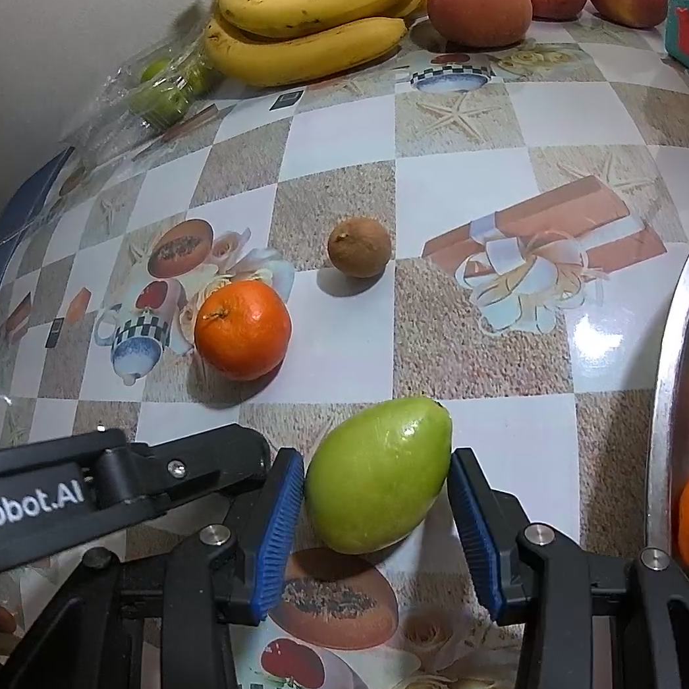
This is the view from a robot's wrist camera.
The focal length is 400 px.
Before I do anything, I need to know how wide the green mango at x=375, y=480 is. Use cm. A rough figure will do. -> 5 cm
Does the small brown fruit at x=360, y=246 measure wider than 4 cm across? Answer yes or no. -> No
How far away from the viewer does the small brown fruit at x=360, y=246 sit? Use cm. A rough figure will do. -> 15 cm
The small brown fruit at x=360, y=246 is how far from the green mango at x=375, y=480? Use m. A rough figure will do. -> 0.09 m
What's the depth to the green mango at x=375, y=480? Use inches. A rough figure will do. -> 4 in
